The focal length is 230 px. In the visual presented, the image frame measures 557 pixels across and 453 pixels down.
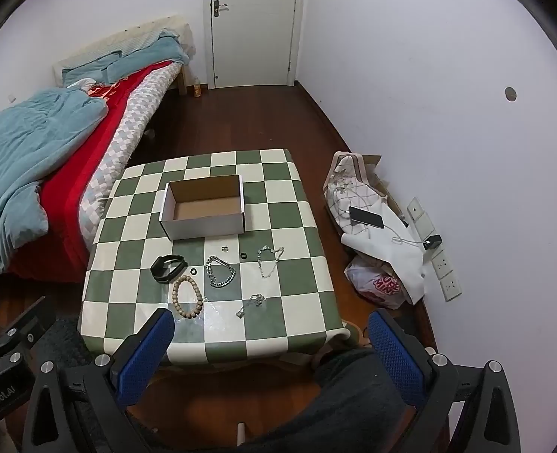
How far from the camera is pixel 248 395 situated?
63.5cm

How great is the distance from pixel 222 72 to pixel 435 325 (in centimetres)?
265.3

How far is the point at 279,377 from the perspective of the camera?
0.685 m

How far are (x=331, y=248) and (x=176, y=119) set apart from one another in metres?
1.615

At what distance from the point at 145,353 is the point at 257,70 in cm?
260.3

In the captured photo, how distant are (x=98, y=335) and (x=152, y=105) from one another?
1.160 meters

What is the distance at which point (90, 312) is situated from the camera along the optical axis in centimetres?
35.3

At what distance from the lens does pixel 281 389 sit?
2.160 feet

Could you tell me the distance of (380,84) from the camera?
91.8 centimetres

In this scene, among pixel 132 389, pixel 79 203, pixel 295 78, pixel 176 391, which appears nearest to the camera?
pixel 132 389

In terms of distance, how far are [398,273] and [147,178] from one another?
2.811 feet

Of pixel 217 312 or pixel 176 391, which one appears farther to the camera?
pixel 176 391

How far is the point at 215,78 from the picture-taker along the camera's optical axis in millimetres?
2004

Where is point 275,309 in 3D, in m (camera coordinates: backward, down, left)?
(-0.416, 0.156, 0.005)

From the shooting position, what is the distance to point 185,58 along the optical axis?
4.962 feet

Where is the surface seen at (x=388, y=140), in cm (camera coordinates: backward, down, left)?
(-97.7, -42.4, -53.5)

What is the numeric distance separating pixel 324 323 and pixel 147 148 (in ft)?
5.288

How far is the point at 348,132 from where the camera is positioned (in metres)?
1.372

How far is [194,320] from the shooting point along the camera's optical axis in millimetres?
386

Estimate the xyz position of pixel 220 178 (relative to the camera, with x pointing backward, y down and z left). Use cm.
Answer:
(-52.1, -11.4, 13.5)

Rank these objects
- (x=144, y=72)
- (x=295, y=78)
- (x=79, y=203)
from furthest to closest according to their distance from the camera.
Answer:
(x=295, y=78) → (x=144, y=72) → (x=79, y=203)

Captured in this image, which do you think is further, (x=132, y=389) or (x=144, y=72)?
(x=144, y=72)

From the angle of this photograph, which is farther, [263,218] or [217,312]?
[263,218]
